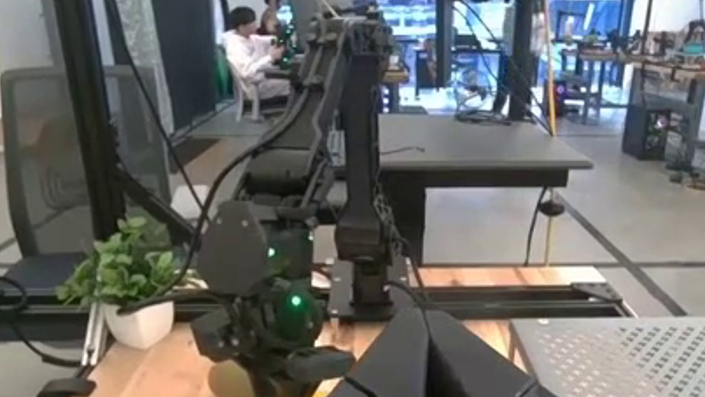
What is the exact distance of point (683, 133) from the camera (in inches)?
187.17

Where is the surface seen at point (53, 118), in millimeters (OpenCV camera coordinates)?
(-929, -247, 1831)

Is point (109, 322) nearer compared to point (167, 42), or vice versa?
point (109, 322)

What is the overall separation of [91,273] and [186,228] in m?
0.135

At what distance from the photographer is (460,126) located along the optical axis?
154.3cm

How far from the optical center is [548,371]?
1.487 ft

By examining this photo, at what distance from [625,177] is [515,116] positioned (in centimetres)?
363.3

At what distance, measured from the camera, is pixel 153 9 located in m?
5.943

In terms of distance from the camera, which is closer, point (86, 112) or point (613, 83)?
point (86, 112)

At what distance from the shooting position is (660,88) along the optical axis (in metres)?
5.101

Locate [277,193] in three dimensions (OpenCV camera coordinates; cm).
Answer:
(-7.1, -0.4, 54.6)

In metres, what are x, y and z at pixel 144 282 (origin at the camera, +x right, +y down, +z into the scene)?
(-0.270, 0.110, 0.748)

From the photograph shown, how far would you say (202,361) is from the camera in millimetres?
749

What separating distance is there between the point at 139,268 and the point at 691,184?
4.801m

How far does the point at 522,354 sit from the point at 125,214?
1.873ft

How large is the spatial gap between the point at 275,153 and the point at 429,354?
489 mm

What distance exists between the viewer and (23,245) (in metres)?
1.863

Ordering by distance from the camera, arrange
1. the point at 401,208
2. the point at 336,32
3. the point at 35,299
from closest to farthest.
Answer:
the point at 336,32
the point at 35,299
the point at 401,208

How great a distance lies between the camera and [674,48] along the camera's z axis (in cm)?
502.0

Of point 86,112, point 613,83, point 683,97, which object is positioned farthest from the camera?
point 613,83

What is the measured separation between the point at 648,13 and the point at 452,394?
6083 mm

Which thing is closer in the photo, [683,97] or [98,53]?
[98,53]

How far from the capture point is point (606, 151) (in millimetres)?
5534
